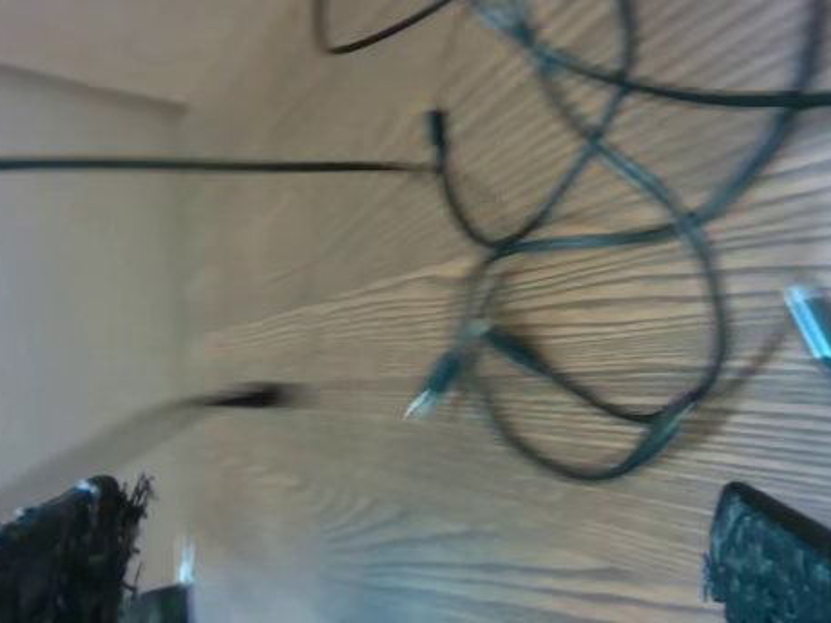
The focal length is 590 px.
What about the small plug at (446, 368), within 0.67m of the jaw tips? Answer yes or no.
Yes.
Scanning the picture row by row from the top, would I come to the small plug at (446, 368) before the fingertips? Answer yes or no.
Yes.
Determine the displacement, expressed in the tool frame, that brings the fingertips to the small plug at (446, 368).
Right: 0.008m, down: 0.130m, forward: 0.254m.
